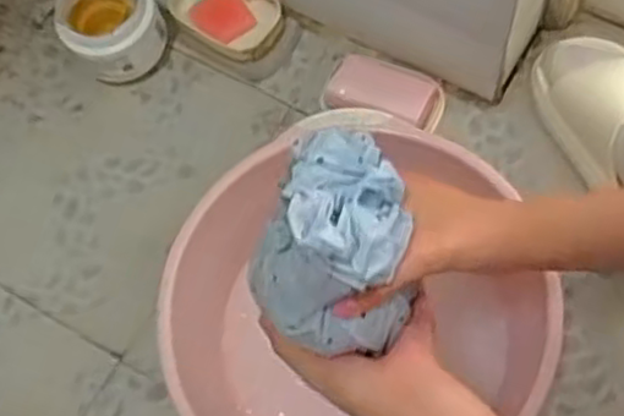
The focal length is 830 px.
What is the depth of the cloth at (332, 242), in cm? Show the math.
Edge pixels: (332, 127), (332, 356)
True size ≈ 12.7 cm
Apparent size = 356 − 127 = 229 px
Distance from the camera = focal length × true size ÷ apparent size = 830 × 12.7 ÷ 229 = 46.0 cm
